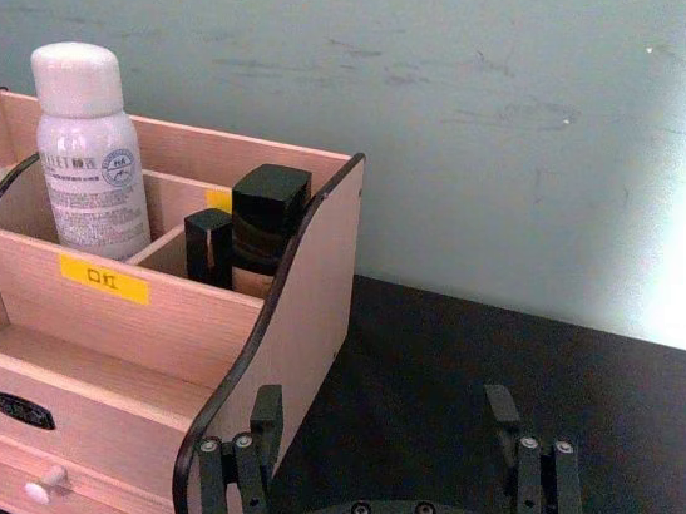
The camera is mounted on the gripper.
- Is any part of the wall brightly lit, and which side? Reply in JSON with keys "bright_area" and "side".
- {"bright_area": true, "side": "right"}
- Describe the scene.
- A light wooden organizer with dark-edged sides stands on a black surface against a pale, scuffed wall. It holds a white bottle and two black items, and has yellow labels and a small drawer knob. Dark gripper fingers reach in from the bottom of the view.
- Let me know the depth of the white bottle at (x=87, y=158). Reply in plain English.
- About 0.230 m from the camera.
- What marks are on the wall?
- The wall has dark, mostly horizontal scuffs and smudges on it.
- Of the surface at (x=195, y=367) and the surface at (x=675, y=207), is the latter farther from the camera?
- yes
